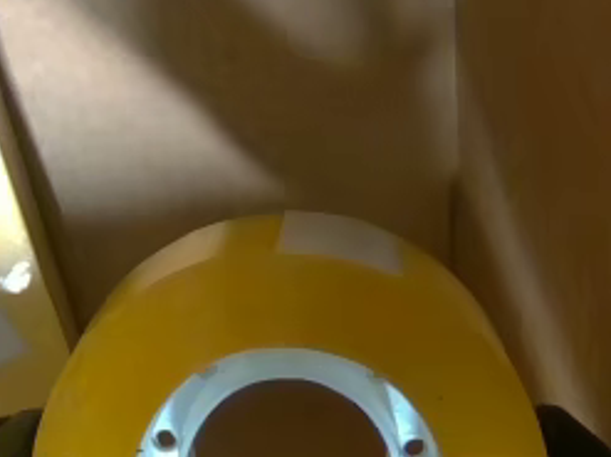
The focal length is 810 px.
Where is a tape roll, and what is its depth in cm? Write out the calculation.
Position in the image: (293, 305)
Edge pixels: (43, 419), (533, 419)
Apparent size = 533 - 43 = 490 px
True size: about 4.4 cm
Depth = focal length * true size / apparent size = 810 * 4.4 / 490 = 7.3 cm
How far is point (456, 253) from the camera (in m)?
0.160
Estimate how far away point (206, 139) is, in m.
0.151
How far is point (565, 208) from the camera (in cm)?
11.0
